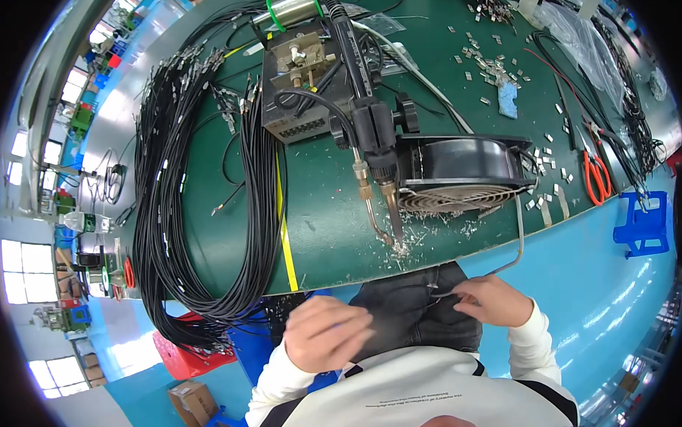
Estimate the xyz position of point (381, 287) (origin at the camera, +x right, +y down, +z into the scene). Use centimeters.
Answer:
(7.8, 14.2, 41.8)

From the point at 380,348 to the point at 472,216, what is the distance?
0.335 meters

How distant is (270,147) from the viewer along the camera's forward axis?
30.7 centimetres

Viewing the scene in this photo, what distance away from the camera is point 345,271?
27.1 cm

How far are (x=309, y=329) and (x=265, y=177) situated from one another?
202mm

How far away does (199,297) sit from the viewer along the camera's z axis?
11.71 inches

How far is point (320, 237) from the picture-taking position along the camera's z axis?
284 millimetres

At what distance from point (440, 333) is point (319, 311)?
31.8cm

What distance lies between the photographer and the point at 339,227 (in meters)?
0.280

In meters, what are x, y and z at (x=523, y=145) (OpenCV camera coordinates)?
(0.149, -0.056, 0.135)

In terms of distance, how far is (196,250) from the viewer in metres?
0.344

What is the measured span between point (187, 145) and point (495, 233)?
543 mm

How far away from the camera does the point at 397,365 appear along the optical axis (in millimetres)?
304

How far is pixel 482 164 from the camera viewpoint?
0.161 meters

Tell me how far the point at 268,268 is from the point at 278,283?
25 millimetres

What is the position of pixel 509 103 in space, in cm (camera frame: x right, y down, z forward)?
(24.1, -15.9, 23.2)

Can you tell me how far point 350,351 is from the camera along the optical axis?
0.217m
